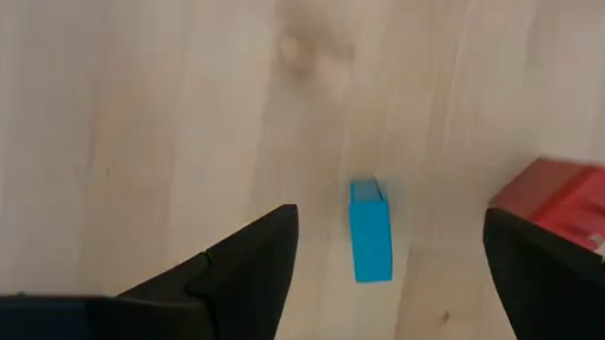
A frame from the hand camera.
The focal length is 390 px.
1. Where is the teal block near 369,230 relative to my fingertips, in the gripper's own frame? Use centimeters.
The gripper should go 0.4 centimeters left, 2.6 centimeters down and 4.0 centimeters forward.
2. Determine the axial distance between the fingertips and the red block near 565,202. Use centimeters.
Estimated 5.1 centimeters.
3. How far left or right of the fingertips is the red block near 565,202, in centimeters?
8.0 centimeters right.
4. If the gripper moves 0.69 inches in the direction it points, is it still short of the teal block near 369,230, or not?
yes
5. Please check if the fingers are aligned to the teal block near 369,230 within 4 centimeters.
yes
